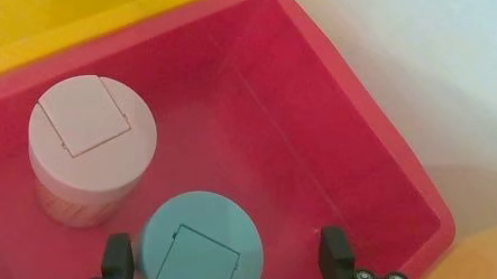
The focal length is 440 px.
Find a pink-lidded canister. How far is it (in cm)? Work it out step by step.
Location: (92, 129)
Edge pixels: (29, 151), (154, 151)
Apparent size = 154 - 29 = 125 px
Actual size ≈ 4.7 cm
Depth = focal length * actual size / apparent size = 440 * 4.7 / 125 = 16.5 cm
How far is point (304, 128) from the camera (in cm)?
27.9
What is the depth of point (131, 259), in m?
0.169
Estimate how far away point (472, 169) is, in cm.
27.4
